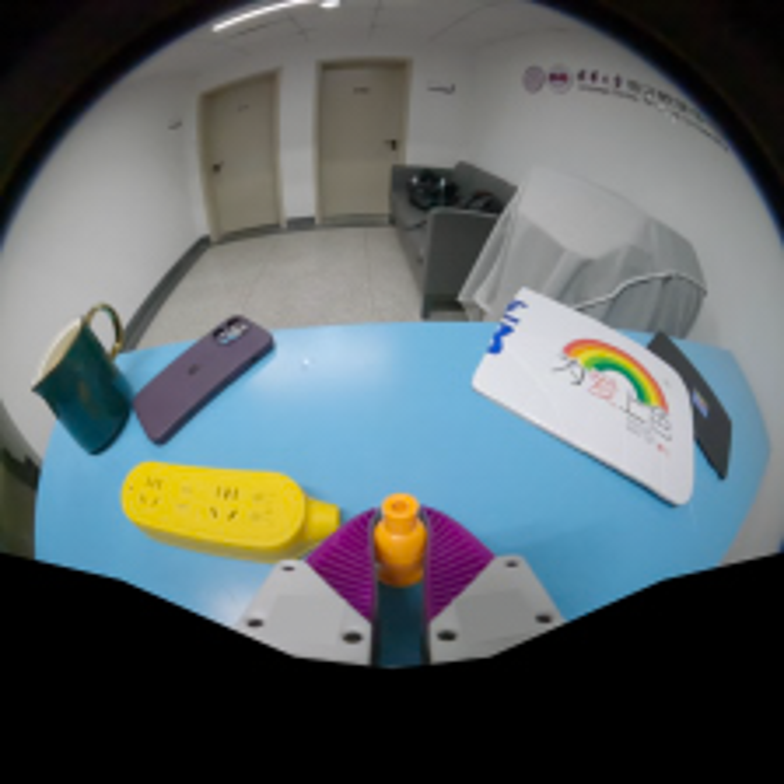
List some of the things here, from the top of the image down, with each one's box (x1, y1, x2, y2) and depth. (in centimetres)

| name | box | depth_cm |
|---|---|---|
| gray sofa | [388, 161, 514, 318] | 143.1 |
| black bag | [406, 168, 458, 210] | 205.5 |
| black bag | [462, 192, 504, 214] | 169.9 |
| white rainbow board | [472, 290, 693, 504] | 28.7 |
| purple smartphone | [133, 315, 273, 444] | 28.6 |
| yellow power strip | [122, 462, 340, 564] | 15.7 |

